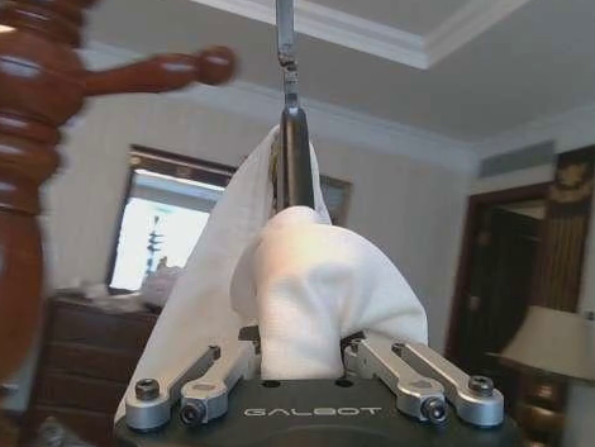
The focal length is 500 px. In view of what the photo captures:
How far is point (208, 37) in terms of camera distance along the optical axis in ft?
9.321

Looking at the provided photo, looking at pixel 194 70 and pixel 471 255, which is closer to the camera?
pixel 194 70

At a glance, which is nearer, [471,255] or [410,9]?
[410,9]

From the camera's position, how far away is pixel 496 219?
381.7cm

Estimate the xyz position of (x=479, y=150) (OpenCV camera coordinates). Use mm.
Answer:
(1387, -563, 3891)

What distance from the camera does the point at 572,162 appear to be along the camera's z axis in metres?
2.954

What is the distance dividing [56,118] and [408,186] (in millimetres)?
3628

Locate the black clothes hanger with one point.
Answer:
(296, 158)

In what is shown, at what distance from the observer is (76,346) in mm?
2688

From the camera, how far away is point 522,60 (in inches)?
99.86

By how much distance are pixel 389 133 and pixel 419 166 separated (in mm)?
347

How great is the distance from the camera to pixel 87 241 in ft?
10.417

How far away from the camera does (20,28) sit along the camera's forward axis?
13.11 inches

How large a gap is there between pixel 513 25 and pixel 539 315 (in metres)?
1.389

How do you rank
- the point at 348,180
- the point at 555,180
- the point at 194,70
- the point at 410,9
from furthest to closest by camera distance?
1. the point at 348,180
2. the point at 555,180
3. the point at 410,9
4. the point at 194,70

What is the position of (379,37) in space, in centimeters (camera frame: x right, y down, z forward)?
(43.6, -100.1, 270.0)

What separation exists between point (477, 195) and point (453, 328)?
1.004 metres

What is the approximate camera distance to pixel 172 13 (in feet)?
8.580
